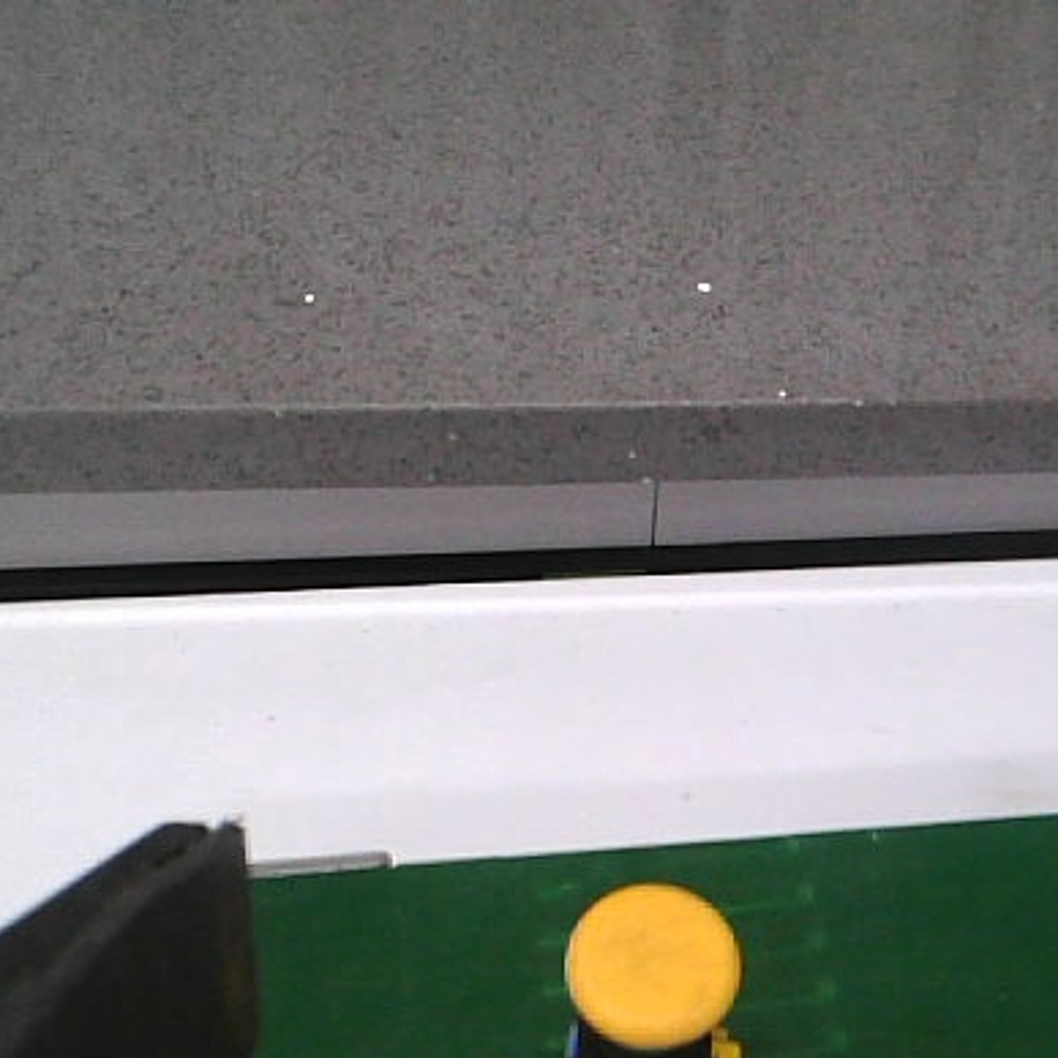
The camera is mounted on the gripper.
Input: Report the depth value at the yellow button at (650, 966). Answer in millimeters. A rough figure will do.
Output: 293 mm
Input: How wide is the yellow button at (650, 966), so I know how far to open the claw, in millimeters? A rough figure will do.
Output: 38 mm
